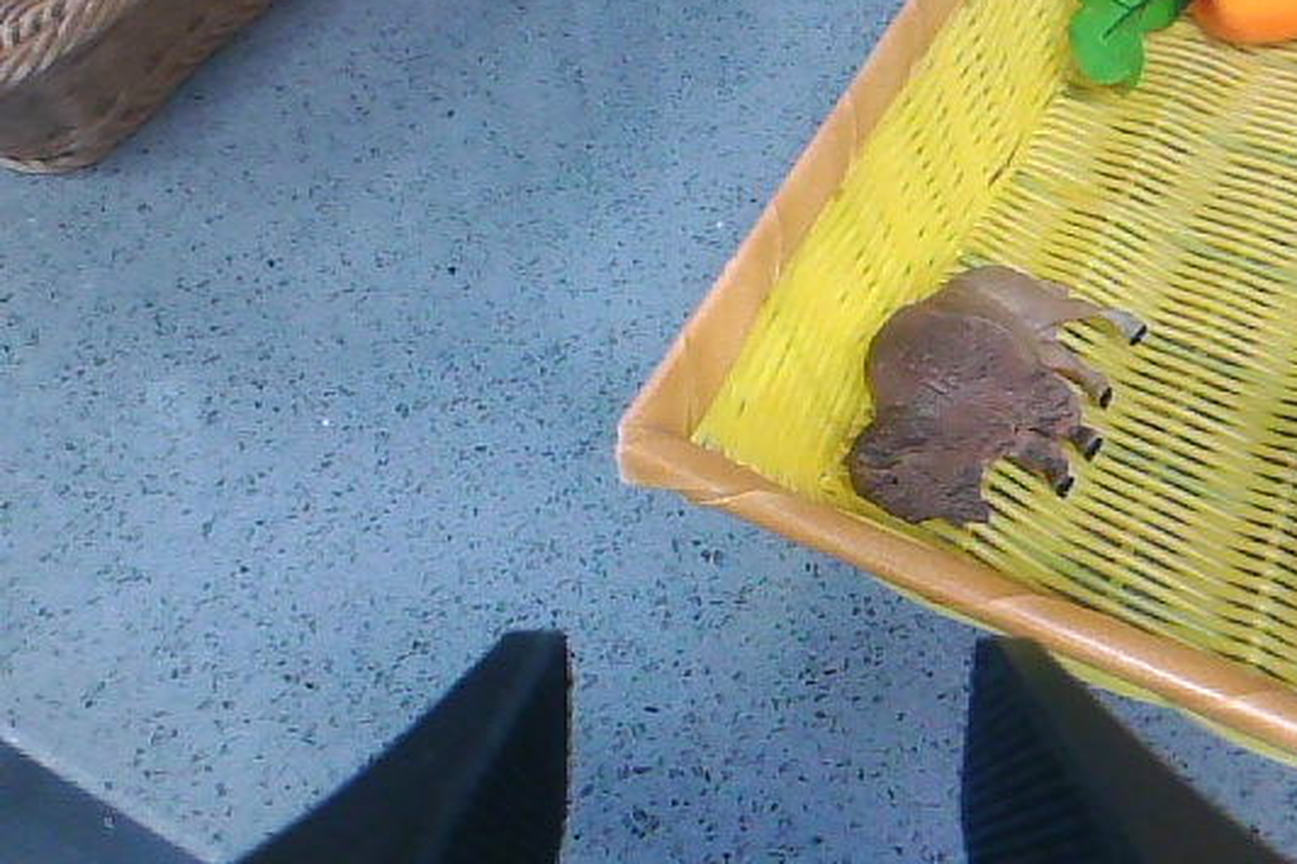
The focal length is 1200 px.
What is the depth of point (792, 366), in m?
0.278
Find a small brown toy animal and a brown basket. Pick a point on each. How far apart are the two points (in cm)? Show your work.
Small brown toy animal: at (969, 368), depth ≈ 29.0 cm
Brown basket: at (105, 27), depth ≈ 37.0 cm
Difference across the image ≈ 27.4 cm
Depth difference = 37.0 - 29.0 = 8.0 cm
Total distance = √(difference across the image² + depth difference²) = √(27.4² + 8.0²) = 28.5 cm
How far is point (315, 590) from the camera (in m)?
0.308
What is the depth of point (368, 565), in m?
0.312
